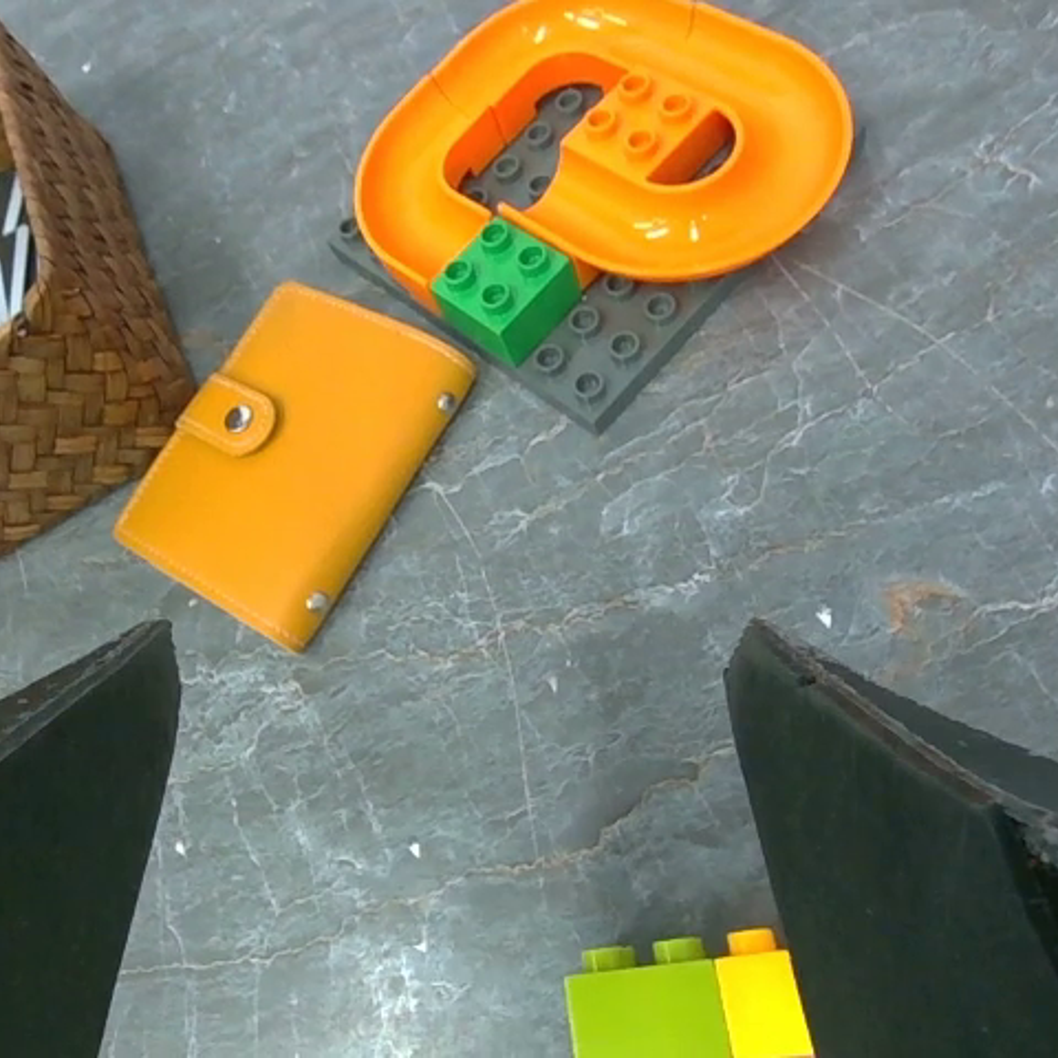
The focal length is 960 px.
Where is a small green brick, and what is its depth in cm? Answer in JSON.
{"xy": [503, 287], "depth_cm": 27.5}
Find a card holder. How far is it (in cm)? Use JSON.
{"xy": [320, 413], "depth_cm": 29.5}
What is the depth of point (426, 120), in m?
0.322
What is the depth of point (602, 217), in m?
0.283
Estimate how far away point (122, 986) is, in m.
0.263
